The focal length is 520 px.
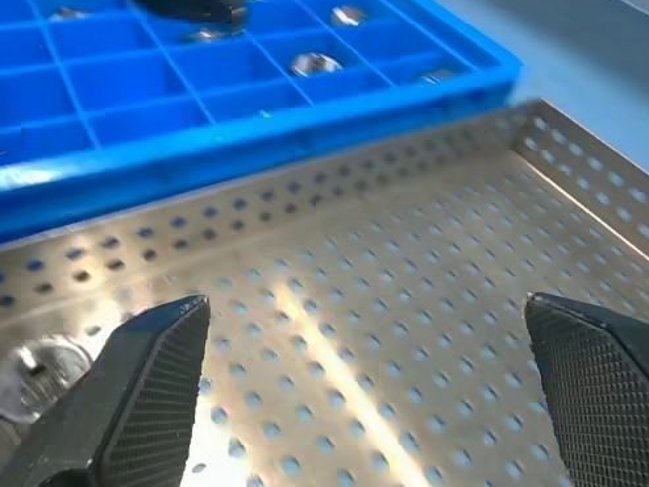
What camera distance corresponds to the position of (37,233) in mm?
236

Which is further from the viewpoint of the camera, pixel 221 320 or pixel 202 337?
pixel 221 320

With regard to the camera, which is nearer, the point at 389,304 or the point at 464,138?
the point at 389,304

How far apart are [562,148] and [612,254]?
0.247 ft

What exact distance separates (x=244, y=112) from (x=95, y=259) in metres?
0.14

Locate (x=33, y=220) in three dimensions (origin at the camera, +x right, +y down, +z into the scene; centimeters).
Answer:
(-13.2, -1.0, 23.1)

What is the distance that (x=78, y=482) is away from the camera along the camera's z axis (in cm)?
5.6

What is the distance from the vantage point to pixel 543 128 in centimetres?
34.9

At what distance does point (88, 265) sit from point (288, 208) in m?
0.11

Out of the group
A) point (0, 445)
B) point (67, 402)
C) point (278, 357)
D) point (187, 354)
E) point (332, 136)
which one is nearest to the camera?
point (67, 402)

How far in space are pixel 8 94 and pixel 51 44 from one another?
0.165 feet

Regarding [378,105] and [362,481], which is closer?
[362,481]

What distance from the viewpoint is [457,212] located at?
0.33 metres

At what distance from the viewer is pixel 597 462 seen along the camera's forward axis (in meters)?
0.08

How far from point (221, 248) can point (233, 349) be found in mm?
59

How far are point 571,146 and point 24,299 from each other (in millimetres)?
324

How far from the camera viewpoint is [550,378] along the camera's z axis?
94 mm

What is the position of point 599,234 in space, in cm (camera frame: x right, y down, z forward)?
(17.1, -0.5, 32.6)

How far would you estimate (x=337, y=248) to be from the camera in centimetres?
28.9

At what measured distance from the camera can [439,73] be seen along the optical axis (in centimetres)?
39.4

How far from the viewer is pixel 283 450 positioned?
0.21m

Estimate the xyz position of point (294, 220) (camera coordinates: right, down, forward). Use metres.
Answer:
(-0.017, -0.013, 0.292)

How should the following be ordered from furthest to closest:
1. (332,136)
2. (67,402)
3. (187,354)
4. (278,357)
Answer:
(332,136) → (278,357) → (187,354) → (67,402)
